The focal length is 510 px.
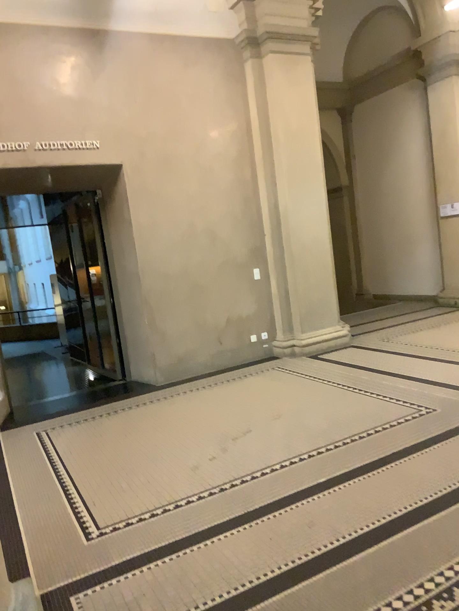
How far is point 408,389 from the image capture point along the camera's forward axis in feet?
15.8

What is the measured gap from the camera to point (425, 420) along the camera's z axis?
160 inches

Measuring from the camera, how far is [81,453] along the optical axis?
4.31 m

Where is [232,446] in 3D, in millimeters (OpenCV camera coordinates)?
(28, 1182, 4062)

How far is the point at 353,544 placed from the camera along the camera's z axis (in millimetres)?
2541

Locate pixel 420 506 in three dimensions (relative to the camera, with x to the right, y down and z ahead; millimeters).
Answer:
(1072, 1157, 2832)

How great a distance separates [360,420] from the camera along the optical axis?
4234 millimetres

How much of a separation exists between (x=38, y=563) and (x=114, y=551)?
0.41 metres

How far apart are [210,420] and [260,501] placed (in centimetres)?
170

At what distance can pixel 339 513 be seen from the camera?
9.34ft

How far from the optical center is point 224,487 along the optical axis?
338cm

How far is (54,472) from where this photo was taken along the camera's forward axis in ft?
13.0

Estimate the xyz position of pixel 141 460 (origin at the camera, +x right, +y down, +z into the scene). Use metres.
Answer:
(-0.69, 1.28, 4.00)

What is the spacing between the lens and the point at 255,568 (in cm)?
245

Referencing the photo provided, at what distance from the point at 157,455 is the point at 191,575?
5.42ft
